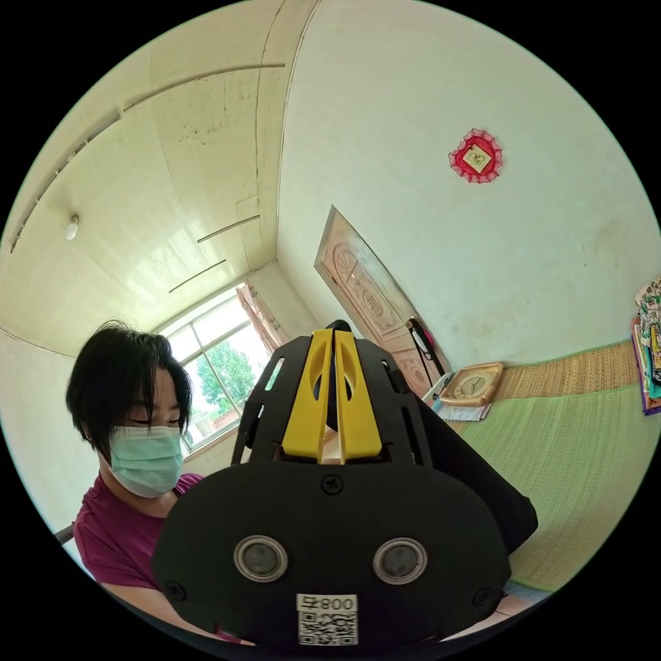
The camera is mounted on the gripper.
<question>distance from camera to the surface at (203,307) in metres?</question>
<answer>3.26 m</answer>
<question>Which of these is closer to the viewer: the surface at (267,346) or the surface at (189,243)?</question>
<answer>the surface at (189,243)</answer>
<question>Are the camera and the surface at (208,430) separated by more than 2 m?</question>
<answer>yes</answer>
<question>Please compare the surface at (271,321) and the surface at (321,235) and say which is nearer to the camera.</question>
<answer>the surface at (321,235)</answer>
